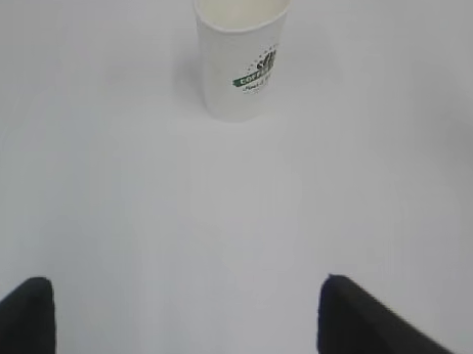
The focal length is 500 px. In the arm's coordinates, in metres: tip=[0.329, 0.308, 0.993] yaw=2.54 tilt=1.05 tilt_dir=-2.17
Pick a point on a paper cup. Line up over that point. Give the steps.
Paper cup: at (242, 1)
Going straight down, the gripper lands: below the image
Error right in the image ≈ 0.052 m
Error up in the image ≈ 0.366 m
Image right, in the arm's axes = (cos(yaw), sin(yaw)) = (cos(2.54), sin(2.54)) = (-0.824, 0.566)
Image up, in the arm's axes = (-sin(yaw), cos(yaw)) = (-0.566, -0.824)
Move = error right × image right + error up × image up = 0.052 × (-0.824, 0.566) + 0.366 × (-0.566, -0.824) = (-0.250, -0.272) m
Target = tip + move = (0.329, 0.308) + (-0.250, -0.272) = (0.079, 0.036) m
Length of the move = √((-0.250)² + (-0.272)²) = 0.369 m
Lined up to begin with (within 0.02 m)? 0.369 ≥ 0.02, so no
